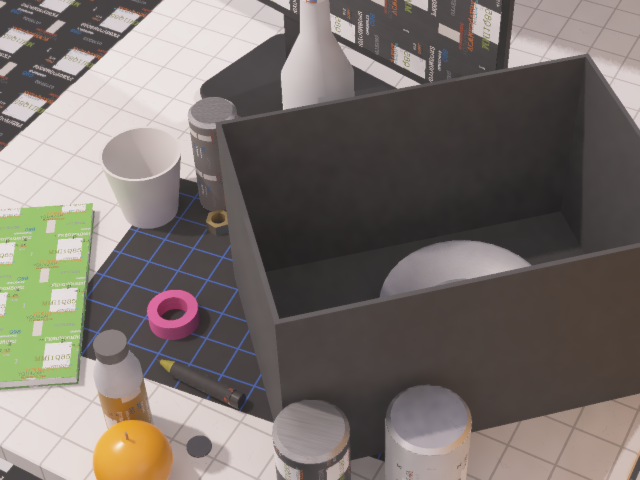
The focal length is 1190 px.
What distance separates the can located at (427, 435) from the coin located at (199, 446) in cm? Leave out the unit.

25

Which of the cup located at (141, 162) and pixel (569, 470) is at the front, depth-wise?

pixel (569, 470)

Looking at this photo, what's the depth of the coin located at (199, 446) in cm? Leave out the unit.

114

